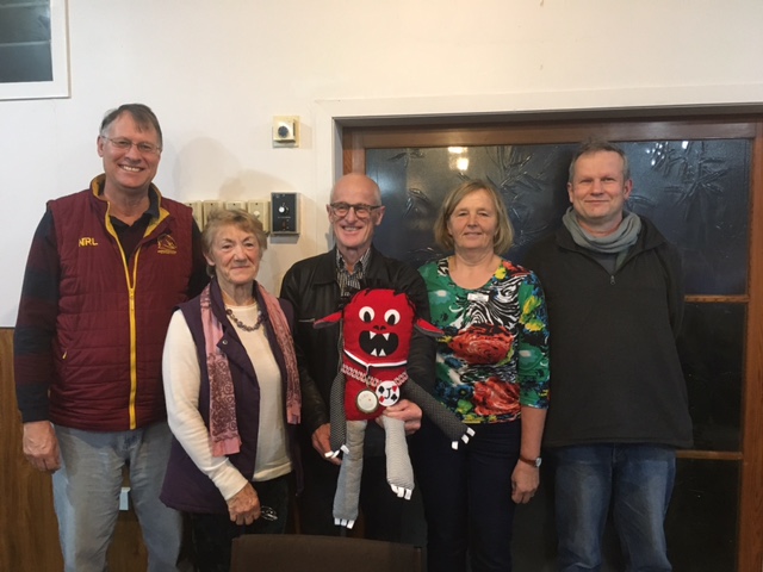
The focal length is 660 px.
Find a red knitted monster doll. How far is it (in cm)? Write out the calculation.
Pixel: (377, 391)
Edge pixels: (351, 527), (382, 288)
Apparent span = √((382 − 351)² + (527 − 288)²) = 241 px
True span ≈ 57.8 cm
Distance from the camera = focal length × true span / apparent span = 660 × 57.8 / 241 = 158.3 cm
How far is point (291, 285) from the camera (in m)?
1.862
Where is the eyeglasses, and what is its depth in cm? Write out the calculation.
Pixel: (138, 145)
Edge pixels: (101, 136), (161, 151)
Apparent span = √((161 − 101)² + (151 − 136)²) = 62 px
True span ≈ 16.6 cm
Distance from the camera = focal length × true span / apparent span = 660 × 16.6 / 62 = 176.7 cm
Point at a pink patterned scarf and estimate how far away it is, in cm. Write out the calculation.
Pixel: (225, 381)
Edge pixels: (228, 454), (259, 284)
Apparent span = √((259 − 228)² + (454 − 284)²) = 173 px
True span ≈ 42.2 cm
Distance from the camera = focal length × true span / apparent span = 660 × 42.2 / 173 = 161.0 cm
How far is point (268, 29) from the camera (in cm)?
209.4
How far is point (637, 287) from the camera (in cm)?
179.2
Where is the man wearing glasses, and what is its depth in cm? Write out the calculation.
Pixel: (323, 355)
Edge pixels: (334, 534), (355, 173)
Apparent span = √((355 − 334)² + (534 − 173)²) = 362 px
True span ≈ 100.6 cm
Distance from the camera = focal length × true span / apparent span = 660 × 100.6 / 362 = 183.4 cm
